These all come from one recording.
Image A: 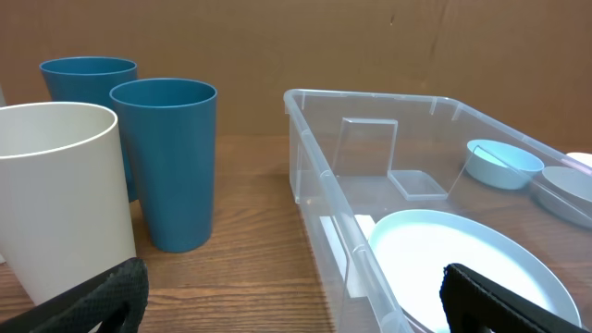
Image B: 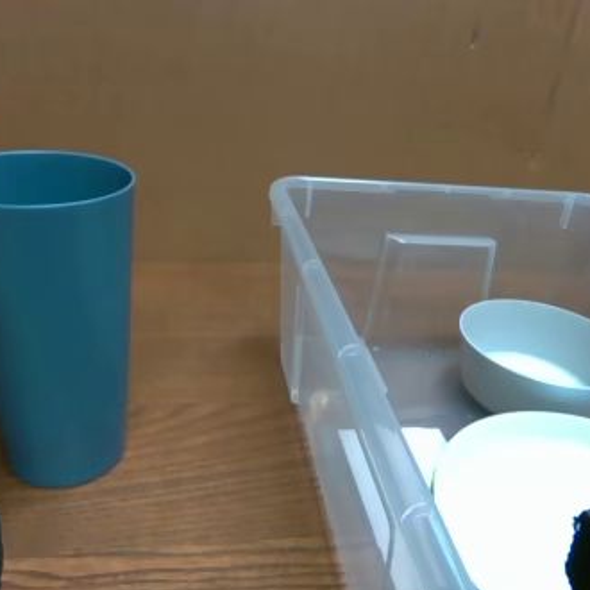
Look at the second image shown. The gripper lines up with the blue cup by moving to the left.
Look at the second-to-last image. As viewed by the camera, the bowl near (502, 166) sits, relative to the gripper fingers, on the right.
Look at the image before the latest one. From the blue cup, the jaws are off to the right as seen in the photo.
